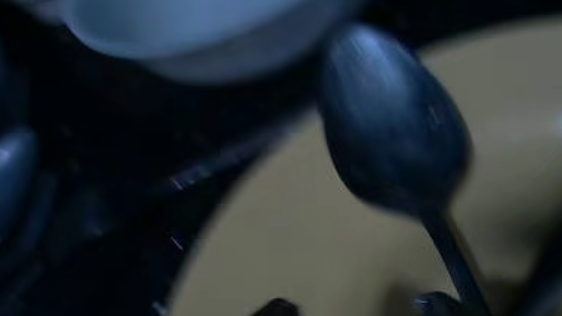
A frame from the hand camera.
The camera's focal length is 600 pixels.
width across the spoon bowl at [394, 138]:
5cm
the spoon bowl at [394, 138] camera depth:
15cm
